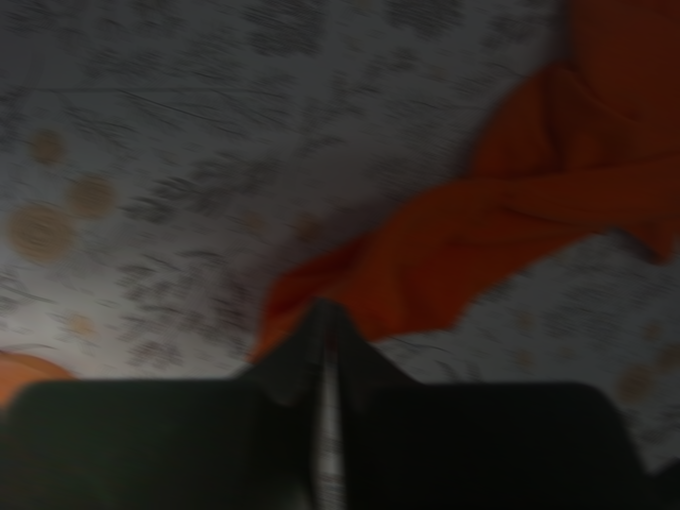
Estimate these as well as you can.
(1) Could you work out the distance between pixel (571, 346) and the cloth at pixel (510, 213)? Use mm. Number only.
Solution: 167
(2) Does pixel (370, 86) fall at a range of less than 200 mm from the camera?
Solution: no
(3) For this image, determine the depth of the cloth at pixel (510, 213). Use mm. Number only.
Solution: 278
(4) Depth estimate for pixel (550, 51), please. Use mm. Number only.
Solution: 309
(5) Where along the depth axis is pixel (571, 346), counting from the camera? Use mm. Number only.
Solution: 366
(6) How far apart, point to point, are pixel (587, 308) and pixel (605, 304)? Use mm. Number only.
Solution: 19
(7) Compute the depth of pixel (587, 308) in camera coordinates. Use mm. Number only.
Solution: 361
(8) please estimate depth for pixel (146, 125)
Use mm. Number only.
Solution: 268
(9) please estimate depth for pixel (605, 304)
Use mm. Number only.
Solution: 364
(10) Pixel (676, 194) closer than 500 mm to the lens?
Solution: yes
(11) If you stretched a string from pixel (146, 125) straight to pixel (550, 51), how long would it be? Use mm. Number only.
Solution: 296
